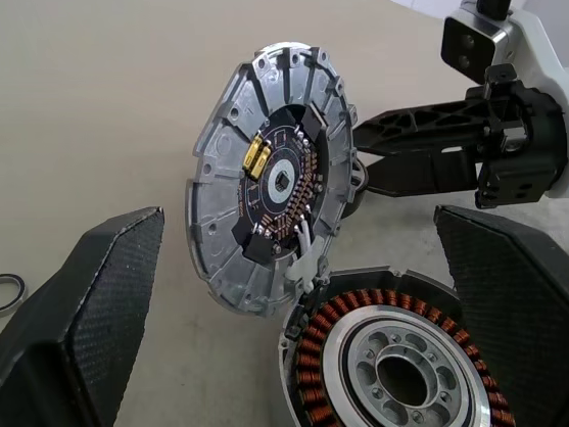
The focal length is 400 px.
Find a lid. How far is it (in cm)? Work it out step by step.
Location: (269, 192)
Endpoints: (248, 313), (297, 43)
Apparent size = sqrt((297 - 248)^2 + (313 - 43)^2) = 274 px
Real size: about 7.6 cm
Depth = focal length * real size / apparent size = 400 * 7.6 / 274 = 11.1 cm
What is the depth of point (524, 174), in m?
0.18
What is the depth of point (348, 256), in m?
0.19
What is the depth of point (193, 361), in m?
0.14
